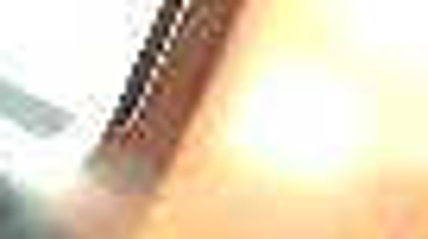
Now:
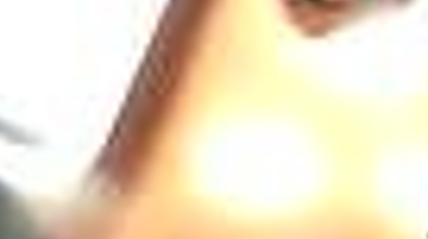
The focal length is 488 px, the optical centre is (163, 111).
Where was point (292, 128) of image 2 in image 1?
[366, 86]
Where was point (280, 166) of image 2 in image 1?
[349, 130]
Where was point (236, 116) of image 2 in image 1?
[298, 69]
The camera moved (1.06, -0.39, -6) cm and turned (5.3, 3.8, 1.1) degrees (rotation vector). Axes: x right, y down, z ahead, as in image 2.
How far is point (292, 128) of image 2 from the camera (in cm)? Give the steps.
Match in image 1: (366, 86)
Lens distortion: too large to triangulate
Depth: about 36.7 cm
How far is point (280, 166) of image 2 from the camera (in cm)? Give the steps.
Match in image 1: (349, 130)
Lens distortion: too large to triangulate
Depth: about 36.7 cm
